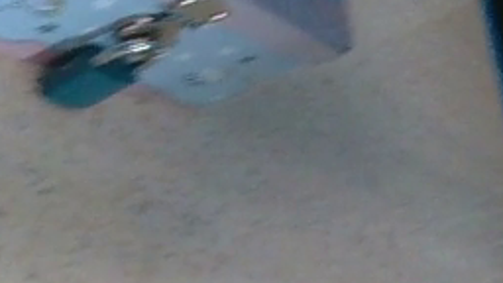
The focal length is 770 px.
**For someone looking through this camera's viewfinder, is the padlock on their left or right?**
left

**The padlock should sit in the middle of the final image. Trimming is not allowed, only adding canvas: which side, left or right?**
left

